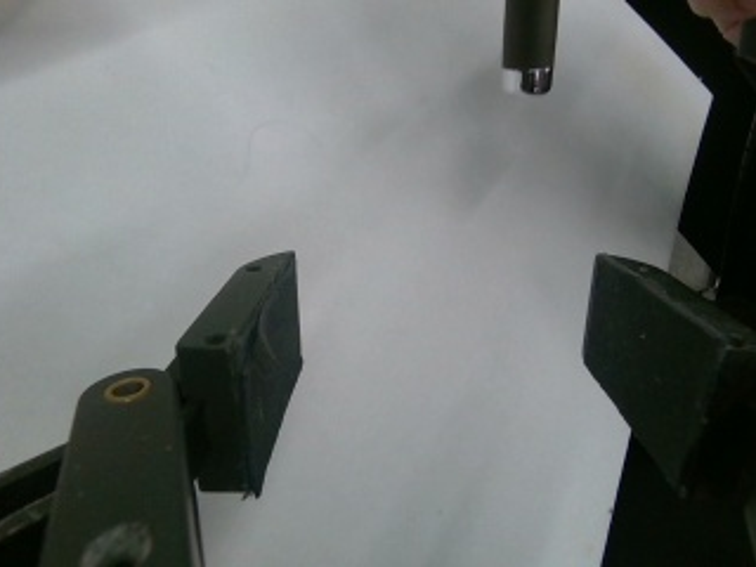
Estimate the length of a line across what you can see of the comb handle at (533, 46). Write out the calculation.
Actual size ≈ 1.7 cm
Opposite edges: (504, 45), (554, 48)
Apparent size = √((554 − 504)² + (48 − 45)²) = 50 px
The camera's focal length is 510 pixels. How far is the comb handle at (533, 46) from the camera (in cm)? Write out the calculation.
Distance from the camera = focal length × actual size ÷ apparent size = 510 × 1.7 ÷ 50 = 17.3 cm
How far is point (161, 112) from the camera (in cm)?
17.7
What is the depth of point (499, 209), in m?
0.244
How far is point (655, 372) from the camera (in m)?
0.086
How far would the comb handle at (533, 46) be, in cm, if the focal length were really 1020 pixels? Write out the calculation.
Distance from the camera = focal length × actual size ÷ apparent size = 1020 × 1.7 ÷ 50 = 34.7 cm
